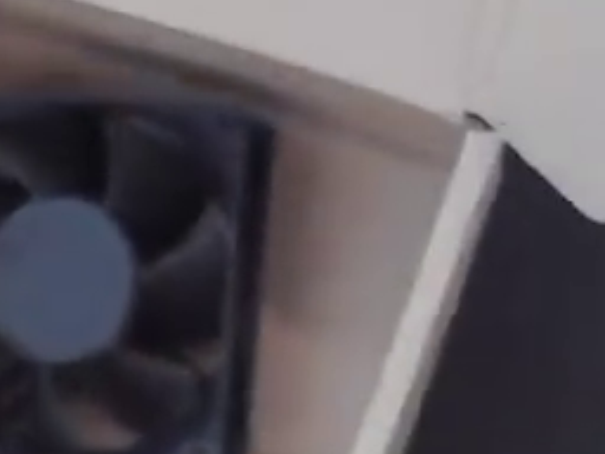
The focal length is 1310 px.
Q1. How far does the black cooling fan @ (72, 289) lie from the point of view of this shot?
A1. 31.9 cm

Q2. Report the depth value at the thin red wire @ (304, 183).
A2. not found

Q3. Range to pixel (178, 145)?
A3. 32.6 cm

